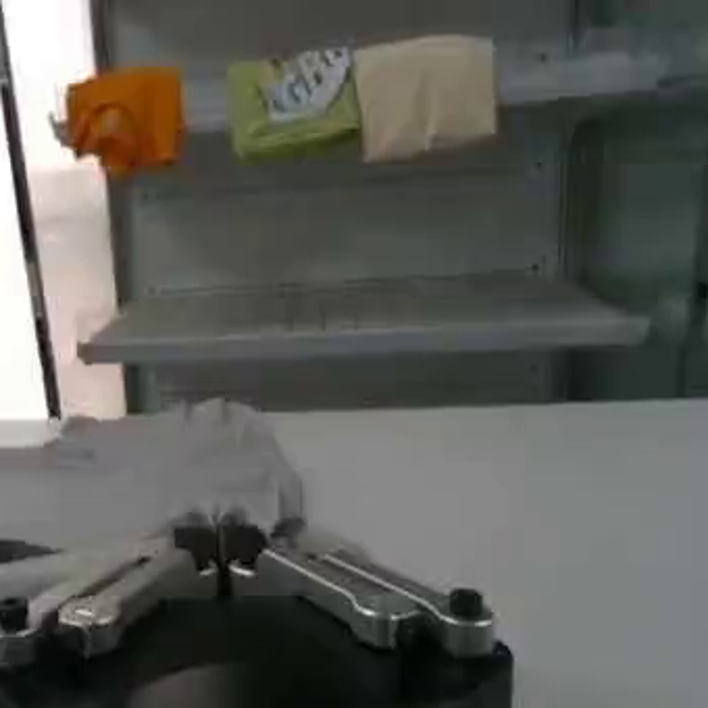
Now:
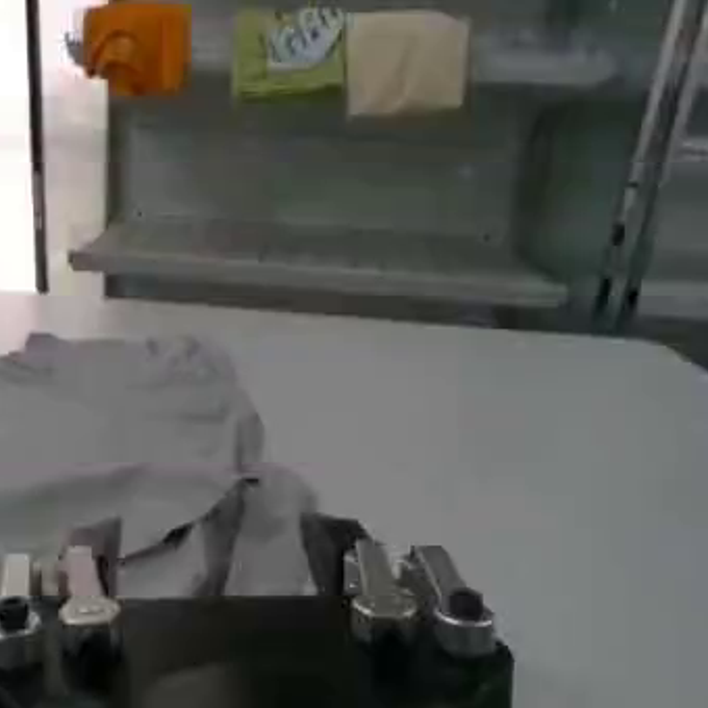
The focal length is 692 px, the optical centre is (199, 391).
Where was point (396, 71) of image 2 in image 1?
[415, 105]
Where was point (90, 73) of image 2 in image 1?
[79, 153]
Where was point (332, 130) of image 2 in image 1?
[349, 177]
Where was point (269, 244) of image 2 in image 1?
[296, 309]
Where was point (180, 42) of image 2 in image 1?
[172, 107]
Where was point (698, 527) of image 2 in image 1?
out of view
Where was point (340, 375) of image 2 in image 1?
[420, 507]
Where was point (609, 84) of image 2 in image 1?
[662, 85]
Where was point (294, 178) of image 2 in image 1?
[314, 232]
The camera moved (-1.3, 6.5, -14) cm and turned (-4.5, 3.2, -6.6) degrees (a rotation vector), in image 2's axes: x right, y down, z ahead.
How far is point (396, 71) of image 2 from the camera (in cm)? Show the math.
Same point in image 1: (415, 105)
Lens distortion: small
With the camera's turn undone = (415, 105) rotated by (4.5, -3.2, 6.6) degrees = (415, 70)
Disparity in x = 415 - 396 = 19 px
Pixels from centre = 415 - 199 = 216 px
Depth = (focal length × move right - pixels from centre × move ahead) / disparity = (692 × (-1.3) - 216 × (-14)) / 19 = (-899.6 - (-3024)) / 19 = 2124.4 / 19 = 111.8 cm
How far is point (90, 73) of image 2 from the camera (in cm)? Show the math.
Same point in image 1: (79, 153)
Lens distortion: small
With the camera's turn undone = (79, 153) rotated by (4.5, -3.2, 6.6) degrees = (67, 72)
Disparity in x = 67 - 90 = -23 px
Pixels from centre = 67 - 199 = -132 px
Depth = (focal length × move right - pixels from centre × move ahead) / disparity = (692 × (-1.3) - (-132) × (-14)) / (-23) = (-899.6 - 1848) / (-23) = -2747.6 / (-23) = 119.5 cm
